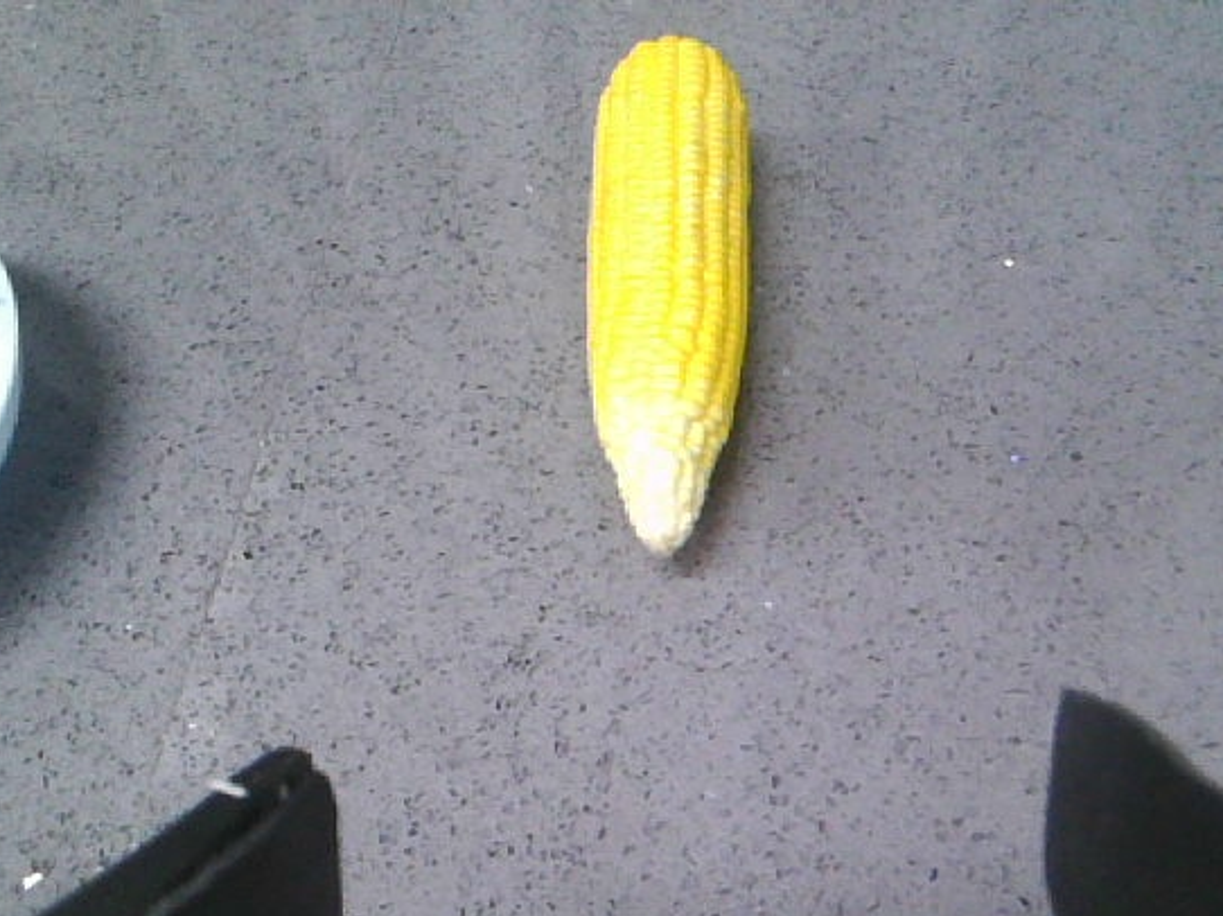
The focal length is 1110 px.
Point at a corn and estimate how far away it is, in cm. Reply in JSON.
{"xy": [669, 247], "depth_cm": 31.0}
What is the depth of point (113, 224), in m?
0.381
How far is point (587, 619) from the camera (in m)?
0.293
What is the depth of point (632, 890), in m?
0.253
